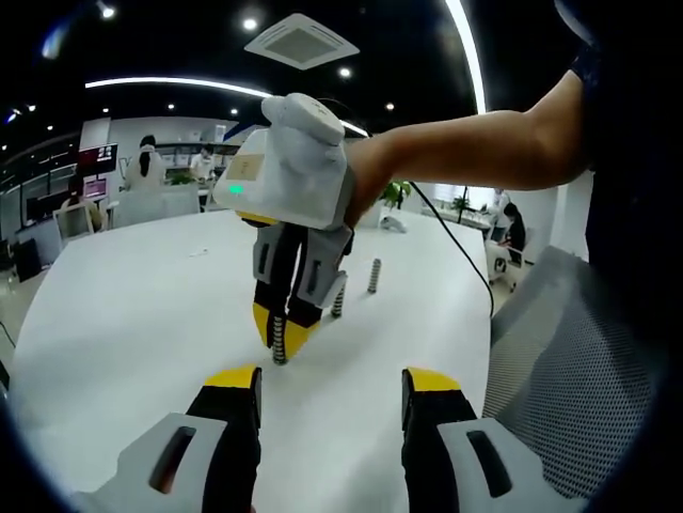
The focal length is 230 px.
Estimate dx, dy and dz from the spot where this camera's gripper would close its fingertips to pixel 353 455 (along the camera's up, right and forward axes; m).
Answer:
(-0.082, 0.008, 0.006)

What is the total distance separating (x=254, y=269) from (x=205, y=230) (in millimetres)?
621

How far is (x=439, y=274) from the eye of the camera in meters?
0.51

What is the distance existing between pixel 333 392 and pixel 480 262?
2.294ft

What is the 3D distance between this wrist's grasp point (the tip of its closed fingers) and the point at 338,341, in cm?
14.2

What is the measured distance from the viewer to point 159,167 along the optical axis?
1.67m

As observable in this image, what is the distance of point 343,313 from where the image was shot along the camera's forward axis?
0.31m

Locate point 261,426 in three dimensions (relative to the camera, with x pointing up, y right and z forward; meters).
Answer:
(-0.127, -0.059, 0.135)

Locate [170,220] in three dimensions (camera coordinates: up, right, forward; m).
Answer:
(0.193, -0.746, 0.788)

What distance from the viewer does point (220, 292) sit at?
0.32 meters

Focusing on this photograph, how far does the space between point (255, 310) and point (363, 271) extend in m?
0.30

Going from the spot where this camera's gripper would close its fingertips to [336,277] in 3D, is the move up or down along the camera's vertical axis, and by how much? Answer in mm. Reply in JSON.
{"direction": "up", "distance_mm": 49}

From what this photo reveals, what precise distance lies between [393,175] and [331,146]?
0.326 ft

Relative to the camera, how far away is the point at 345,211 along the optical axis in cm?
15.9

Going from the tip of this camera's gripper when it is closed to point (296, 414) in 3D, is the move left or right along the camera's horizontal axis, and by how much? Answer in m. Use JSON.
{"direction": "left", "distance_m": 0.038}

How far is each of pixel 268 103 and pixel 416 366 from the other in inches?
10.50

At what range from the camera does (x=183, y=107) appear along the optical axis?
285.1cm

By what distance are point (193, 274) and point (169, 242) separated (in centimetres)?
28.4

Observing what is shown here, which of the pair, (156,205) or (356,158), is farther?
(156,205)

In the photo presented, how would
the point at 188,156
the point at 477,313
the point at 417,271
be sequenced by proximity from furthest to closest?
the point at 188,156 → the point at 417,271 → the point at 477,313

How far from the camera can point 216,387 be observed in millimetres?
67

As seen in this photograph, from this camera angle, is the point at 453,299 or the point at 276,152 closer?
the point at 276,152

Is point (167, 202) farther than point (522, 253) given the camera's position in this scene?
No

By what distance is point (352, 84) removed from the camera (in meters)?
3.10

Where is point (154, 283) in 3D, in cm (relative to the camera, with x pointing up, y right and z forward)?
(-3.5, -32.7, 30.2)

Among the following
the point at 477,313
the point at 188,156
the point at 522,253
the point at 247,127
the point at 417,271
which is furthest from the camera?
the point at 247,127

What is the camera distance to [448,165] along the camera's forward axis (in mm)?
173
